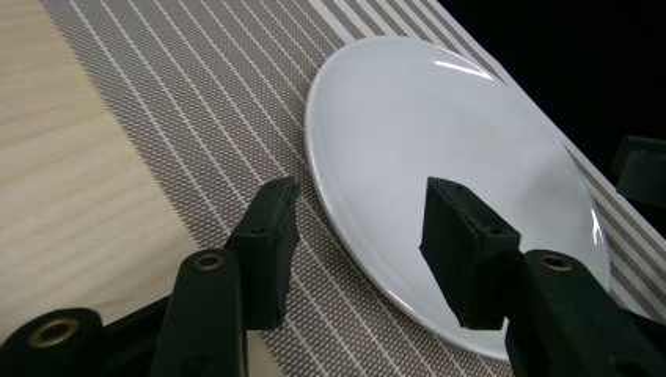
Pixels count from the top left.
Looking from the camera, how much further away is the spot at pixel (21, 134) than the spot at pixel (52, 347)? Answer: Seen from the camera, the spot at pixel (21, 134) lies further off than the spot at pixel (52, 347) by about 0.079 m.
How far from the camera would you say the spot at pixel (21, 145) is? Answer: Measured from the camera, the spot at pixel (21, 145) is 0.128 m away.
Give me the depth of the spot at pixel (96, 255). Answer: In camera coordinates, the spot at pixel (96, 255) has a depth of 0.121 m.
Please report the distance between the lens and the spot at pixel (80, 247). Answer: The spot at pixel (80, 247) has a depth from the camera of 0.120 m.
Estimate the real-world distance between the spot at pixel (80, 247) and the spot at pixel (21, 145). Answer: Measured in 3D, the distance from the spot at pixel (80, 247) to the spot at pixel (21, 145) is 0.048 m.
how far away is the spot at pixel (192, 126) from the camera in this shot Answer: The distance from the camera to the spot at pixel (192, 126) comes out to 0.160 m.
What is the distance between the camera and the spot at pixel (355, 118)? Answer: The spot at pixel (355, 118) sits 0.196 m from the camera.
